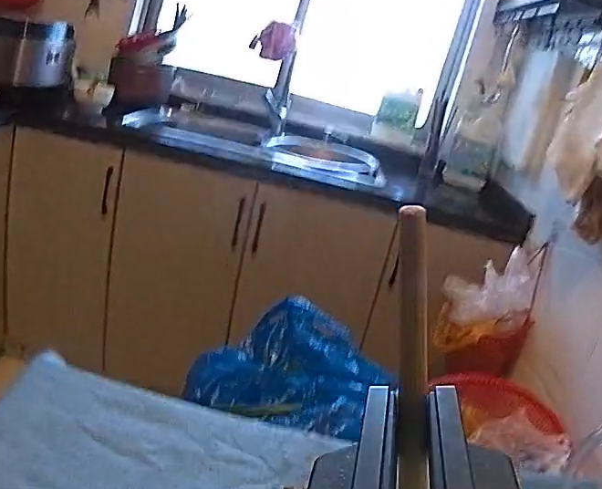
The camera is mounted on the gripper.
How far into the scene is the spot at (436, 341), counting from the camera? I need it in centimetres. approximately 126.3 centimetres
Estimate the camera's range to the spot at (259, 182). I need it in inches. approximately 55.5 inches
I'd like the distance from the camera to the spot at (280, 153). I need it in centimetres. approximately 155.2 centimetres
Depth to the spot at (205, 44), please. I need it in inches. approximately 76.0 inches
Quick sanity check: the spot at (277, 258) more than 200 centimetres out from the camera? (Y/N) N
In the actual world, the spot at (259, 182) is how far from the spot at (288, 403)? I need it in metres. approximately 0.712 metres
